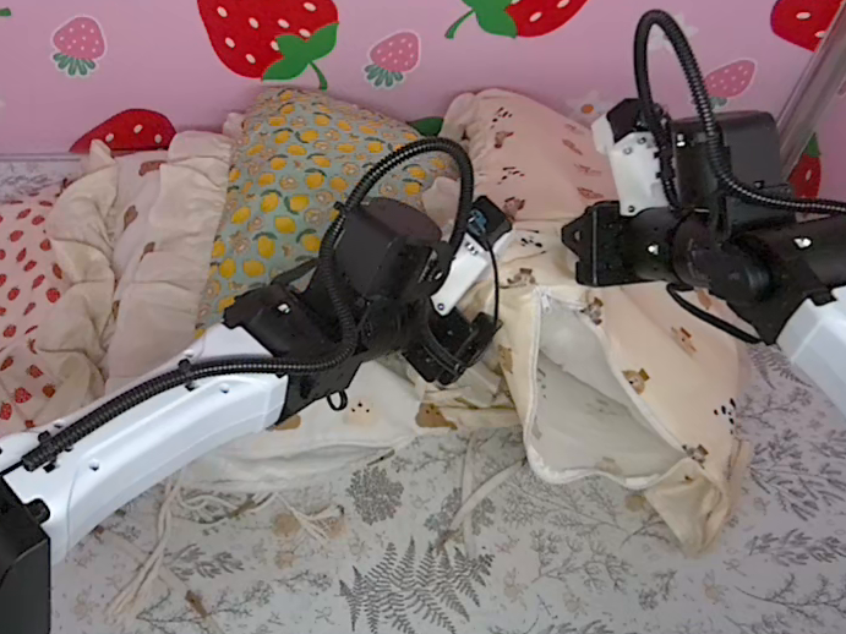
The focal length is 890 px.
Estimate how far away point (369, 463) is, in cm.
94.7
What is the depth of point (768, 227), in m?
0.60
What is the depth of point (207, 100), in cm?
118.5
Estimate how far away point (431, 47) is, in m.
1.16
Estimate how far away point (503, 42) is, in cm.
115.6
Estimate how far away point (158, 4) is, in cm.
110.6
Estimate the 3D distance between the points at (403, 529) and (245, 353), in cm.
43.0
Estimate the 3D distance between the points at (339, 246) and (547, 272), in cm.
24.9
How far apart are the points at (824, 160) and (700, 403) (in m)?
0.55
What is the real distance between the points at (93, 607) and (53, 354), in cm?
25.2
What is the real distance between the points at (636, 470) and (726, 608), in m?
0.17
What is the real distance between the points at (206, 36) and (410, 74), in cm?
27.7
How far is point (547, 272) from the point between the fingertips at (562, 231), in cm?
5.1
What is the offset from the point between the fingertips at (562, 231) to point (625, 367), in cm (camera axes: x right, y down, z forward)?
5.1, 12.1, -1.5
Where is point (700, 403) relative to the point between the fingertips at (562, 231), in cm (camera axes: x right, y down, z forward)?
12.8, 15.7, 0.6
